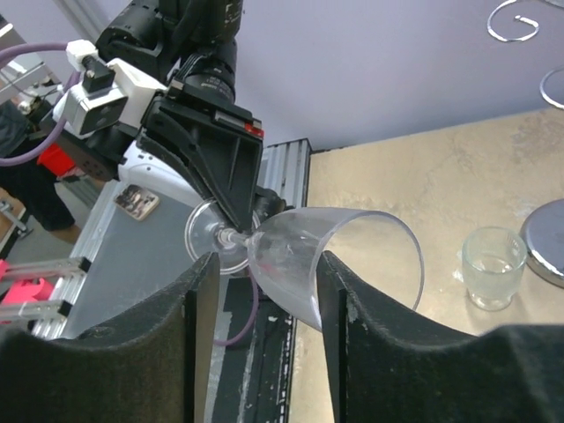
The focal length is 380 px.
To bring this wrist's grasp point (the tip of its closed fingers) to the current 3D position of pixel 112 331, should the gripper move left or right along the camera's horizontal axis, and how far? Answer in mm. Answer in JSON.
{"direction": "left", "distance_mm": 26}

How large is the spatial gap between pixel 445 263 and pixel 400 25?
0.401 meters

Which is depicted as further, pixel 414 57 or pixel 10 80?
pixel 10 80

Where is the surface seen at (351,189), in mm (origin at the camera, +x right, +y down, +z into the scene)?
(133, -42, 748)

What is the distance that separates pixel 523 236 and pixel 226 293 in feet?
1.583

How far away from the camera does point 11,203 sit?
8.631ft

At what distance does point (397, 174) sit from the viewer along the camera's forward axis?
0.730 m

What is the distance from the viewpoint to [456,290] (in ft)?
1.829

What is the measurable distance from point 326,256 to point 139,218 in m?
0.841

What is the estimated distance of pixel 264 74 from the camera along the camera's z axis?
0.756 m

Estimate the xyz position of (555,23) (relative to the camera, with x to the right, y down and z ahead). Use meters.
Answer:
(0.438, -0.302, 0.625)

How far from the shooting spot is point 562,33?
0.634m

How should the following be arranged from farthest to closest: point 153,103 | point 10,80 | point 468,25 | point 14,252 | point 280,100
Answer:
point 14,252, point 10,80, point 280,100, point 468,25, point 153,103

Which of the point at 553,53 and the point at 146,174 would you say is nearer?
the point at 146,174

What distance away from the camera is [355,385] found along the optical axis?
0.087 metres

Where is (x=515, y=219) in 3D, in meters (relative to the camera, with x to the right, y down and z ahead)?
(0.358, 0.013, 0.592)

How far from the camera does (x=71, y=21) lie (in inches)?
26.42

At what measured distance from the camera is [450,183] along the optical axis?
0.675m

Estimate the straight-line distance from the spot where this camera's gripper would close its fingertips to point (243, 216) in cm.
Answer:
18.2

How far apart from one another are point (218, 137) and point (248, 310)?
0.392 m

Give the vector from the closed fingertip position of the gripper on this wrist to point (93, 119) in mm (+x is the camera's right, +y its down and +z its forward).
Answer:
(-145, -91, 153)

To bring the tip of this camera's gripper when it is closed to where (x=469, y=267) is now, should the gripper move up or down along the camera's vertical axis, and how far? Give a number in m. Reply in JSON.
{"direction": "down", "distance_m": 0.051}

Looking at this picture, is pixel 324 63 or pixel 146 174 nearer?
pixel 146 174

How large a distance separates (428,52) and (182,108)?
53.9cm

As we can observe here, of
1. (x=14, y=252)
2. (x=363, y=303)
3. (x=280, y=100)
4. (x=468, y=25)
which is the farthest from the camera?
(x=14, y=252)

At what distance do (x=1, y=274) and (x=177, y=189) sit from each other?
0.657 m

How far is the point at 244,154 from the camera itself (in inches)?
13.57
